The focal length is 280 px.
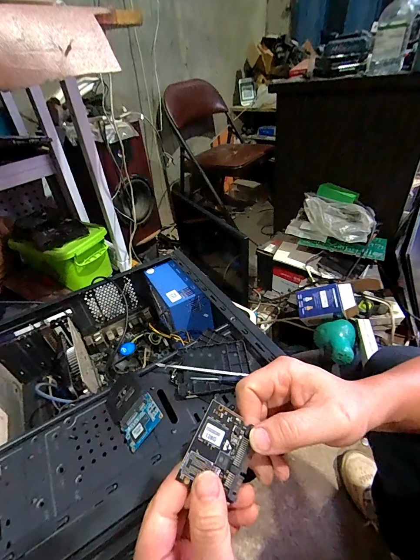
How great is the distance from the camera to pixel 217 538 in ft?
0.52

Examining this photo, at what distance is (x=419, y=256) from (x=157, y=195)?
1256 mm

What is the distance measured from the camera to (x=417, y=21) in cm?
52.3

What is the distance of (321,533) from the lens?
60.6 centimetres

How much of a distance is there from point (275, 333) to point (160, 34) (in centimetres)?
118.4

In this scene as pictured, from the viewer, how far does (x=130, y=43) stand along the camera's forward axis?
1.02m

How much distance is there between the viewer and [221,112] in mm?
1420

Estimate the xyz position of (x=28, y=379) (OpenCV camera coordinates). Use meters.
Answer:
(-0.391, 0.214, 0.609)

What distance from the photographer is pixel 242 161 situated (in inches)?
57.34

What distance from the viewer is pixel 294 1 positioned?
0.96 m

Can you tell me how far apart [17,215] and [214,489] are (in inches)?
45.56

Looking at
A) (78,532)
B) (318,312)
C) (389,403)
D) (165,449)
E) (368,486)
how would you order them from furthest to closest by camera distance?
(318,312), (368,486), (165,449), (78,532), (389,403)

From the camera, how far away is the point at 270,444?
0.636 ft

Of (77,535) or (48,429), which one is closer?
(77,535)

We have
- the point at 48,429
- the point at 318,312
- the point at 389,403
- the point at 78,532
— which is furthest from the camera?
the point at 318,312

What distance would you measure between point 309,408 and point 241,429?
0.05 meters

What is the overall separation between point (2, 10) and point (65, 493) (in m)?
0.58

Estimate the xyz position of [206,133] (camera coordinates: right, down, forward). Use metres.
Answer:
(-0.020, -0.787, 1.514)

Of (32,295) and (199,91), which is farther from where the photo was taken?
(199,91)

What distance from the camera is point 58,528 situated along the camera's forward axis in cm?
26.9

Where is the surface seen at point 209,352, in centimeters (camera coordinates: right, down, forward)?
(-0.1, 10.9, 42.3)

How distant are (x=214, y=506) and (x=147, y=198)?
113.6cm

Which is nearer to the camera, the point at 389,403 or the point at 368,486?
the point at 389,403
